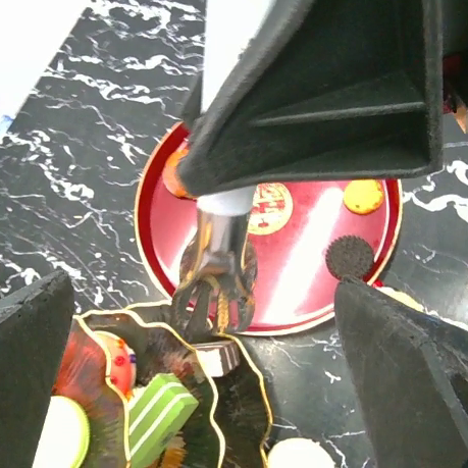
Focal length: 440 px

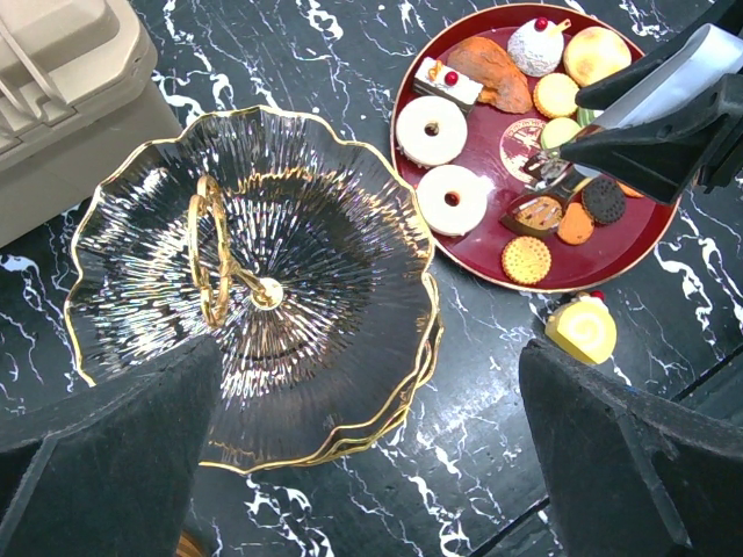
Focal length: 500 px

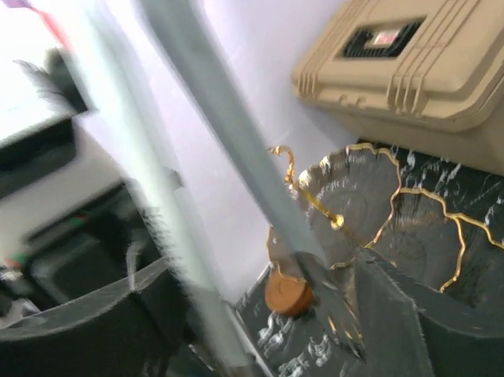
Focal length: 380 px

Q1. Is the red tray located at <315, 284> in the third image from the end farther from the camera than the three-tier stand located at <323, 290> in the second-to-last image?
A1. Yes.

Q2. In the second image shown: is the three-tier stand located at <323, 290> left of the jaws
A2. Yes.

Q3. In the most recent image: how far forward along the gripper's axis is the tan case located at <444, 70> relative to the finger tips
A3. 33.1 cm.

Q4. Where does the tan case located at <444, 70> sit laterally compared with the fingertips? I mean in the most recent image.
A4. Right: 19.5 cm.

